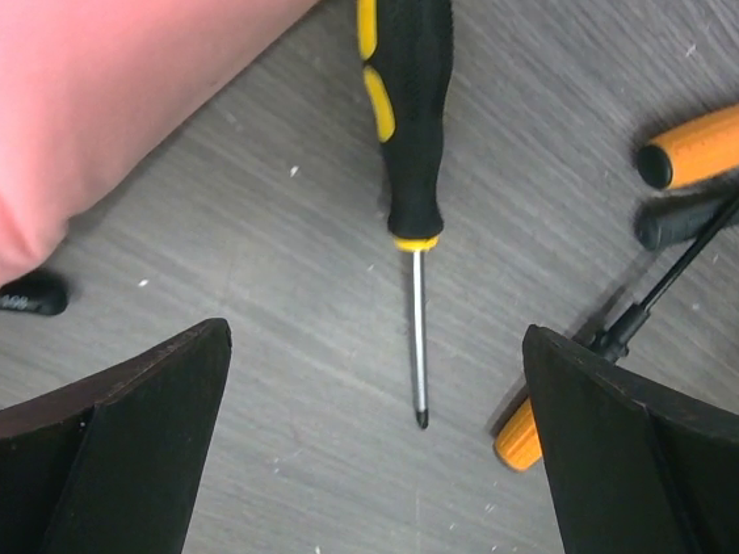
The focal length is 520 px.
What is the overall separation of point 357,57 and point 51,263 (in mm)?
134

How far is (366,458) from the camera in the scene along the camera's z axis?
0.819ft

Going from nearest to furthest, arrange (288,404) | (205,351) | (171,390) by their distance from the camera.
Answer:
(171,390) < (205,351) < (288,404)

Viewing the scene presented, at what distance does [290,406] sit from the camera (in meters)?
0.231

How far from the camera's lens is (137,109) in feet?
0.470

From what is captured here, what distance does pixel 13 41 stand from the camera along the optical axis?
12.7 centimetres

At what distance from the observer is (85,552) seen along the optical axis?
0.080m

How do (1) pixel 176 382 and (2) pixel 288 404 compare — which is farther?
(2) pixel 288 404

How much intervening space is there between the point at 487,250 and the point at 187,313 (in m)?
0.124

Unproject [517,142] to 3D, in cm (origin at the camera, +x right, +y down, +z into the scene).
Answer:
(5.7, -5.1, 19.4)

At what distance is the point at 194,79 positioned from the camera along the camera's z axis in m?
0.148

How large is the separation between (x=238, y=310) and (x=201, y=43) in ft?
0.343

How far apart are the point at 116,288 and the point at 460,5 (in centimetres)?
16.2

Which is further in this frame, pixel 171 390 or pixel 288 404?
pixel 288 404

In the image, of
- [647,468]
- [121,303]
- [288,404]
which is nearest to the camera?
[647,468]

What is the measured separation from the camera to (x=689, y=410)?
3.32 inches

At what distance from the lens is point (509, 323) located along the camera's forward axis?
22.8cm

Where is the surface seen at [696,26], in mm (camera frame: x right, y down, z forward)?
(121, -92, 184)

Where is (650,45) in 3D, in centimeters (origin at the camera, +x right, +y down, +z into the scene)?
(10.4, -8.6, 18.5)

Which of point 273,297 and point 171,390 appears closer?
point 171,390

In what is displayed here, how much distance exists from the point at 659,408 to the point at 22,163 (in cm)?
16.5

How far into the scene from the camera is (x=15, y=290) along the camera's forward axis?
18.2cm

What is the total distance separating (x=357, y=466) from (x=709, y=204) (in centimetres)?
19.5
